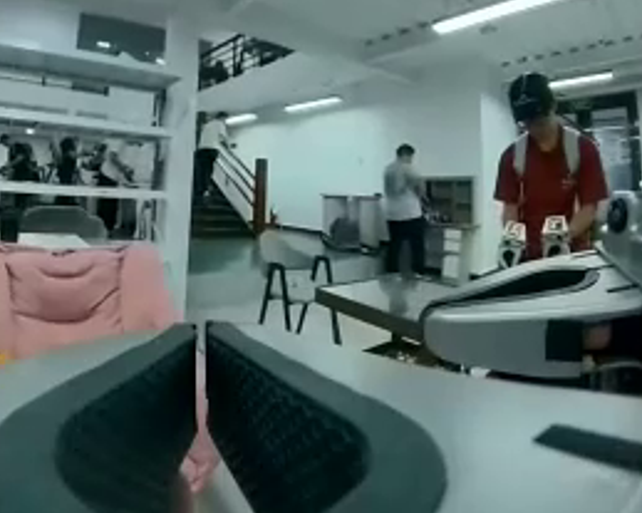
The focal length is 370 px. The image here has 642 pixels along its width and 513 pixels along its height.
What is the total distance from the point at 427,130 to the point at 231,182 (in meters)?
3.15

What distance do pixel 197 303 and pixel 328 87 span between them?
417.3cm

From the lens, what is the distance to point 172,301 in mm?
1203

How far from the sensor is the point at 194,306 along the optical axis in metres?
3.44

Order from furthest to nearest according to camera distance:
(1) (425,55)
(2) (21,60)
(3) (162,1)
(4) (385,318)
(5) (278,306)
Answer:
(1) (425,55) > (5) (278,306) > (3) (162,1) > (2) (21,60) > (4) (385,318)

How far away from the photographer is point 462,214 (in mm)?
5121

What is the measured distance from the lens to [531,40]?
4.26 meters

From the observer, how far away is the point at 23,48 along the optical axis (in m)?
1.48

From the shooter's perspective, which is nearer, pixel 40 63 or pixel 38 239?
pixel 38 239

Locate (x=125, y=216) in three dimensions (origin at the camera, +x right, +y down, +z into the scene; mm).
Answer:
(-2903, -485, 5152)

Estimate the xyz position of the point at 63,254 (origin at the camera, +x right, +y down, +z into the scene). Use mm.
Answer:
(-834, 37, 1072)

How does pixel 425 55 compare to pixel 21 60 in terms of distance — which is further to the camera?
pixel 425 55

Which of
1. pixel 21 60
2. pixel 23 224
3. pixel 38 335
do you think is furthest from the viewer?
pixel 23 224

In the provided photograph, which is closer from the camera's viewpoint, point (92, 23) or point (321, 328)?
point (321, 328)

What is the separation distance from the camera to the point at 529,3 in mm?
2418

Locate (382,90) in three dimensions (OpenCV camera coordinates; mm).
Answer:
(1061, -2488, 5575)

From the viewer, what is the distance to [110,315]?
3.726 ft

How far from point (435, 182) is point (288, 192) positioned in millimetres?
2567

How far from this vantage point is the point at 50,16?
4.54 m

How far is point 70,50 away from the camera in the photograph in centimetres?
167.4

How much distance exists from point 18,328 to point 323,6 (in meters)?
3.82

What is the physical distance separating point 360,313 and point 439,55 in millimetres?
4608

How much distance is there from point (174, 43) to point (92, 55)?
42.16 inches
